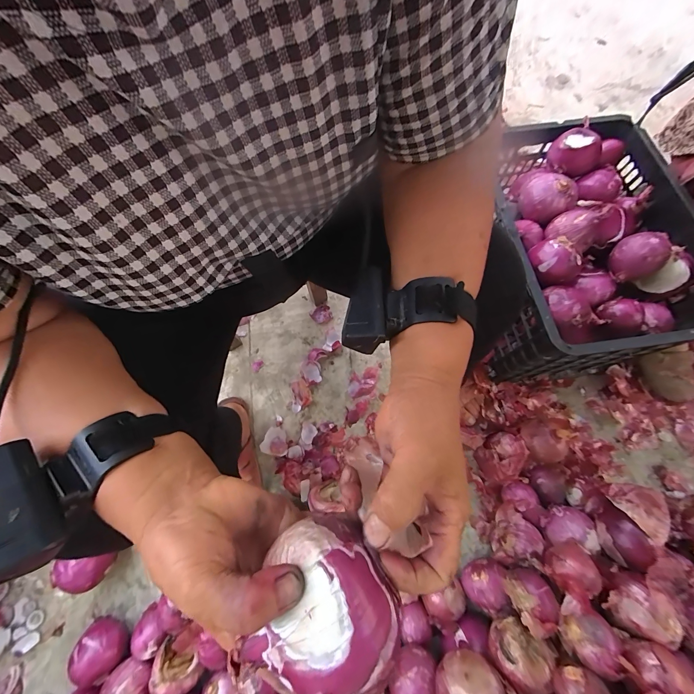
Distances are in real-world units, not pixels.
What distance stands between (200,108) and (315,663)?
288 millimetres

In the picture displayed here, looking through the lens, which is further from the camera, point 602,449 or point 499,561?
point 602,449

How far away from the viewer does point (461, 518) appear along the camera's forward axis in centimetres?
18.2

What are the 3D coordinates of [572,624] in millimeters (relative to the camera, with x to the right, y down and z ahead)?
(334, 411, 442)

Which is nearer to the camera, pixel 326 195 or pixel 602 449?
pixel 326 195

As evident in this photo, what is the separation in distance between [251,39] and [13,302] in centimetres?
24.0

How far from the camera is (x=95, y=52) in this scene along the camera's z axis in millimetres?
129

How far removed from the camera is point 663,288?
52.6cm

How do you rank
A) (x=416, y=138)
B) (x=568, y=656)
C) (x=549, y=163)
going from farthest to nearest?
(x=549, y=163) > (x=568, y=656) > (x=416, y=138)

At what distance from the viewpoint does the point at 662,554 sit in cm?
46.9

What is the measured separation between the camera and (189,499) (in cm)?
18.6

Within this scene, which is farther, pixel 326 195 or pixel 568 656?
pixel 568 656

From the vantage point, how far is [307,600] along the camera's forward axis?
0.507 ft

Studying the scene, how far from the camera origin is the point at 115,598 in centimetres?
59.4

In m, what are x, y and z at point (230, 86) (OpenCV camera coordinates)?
(-0.064, -0.142, 0.162)

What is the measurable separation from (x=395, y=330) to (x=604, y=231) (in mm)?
584

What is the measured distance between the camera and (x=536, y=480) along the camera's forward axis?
608mm

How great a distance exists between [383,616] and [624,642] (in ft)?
1.85

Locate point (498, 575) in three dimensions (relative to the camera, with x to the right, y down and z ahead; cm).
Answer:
(26.2, 39.6, 51.7)

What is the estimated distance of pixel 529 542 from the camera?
531 mm

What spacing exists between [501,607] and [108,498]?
0.62 meters

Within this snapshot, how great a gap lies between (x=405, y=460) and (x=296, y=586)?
86 mm

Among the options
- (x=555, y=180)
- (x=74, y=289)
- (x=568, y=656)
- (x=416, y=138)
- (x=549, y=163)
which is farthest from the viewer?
(x=549, y=163)
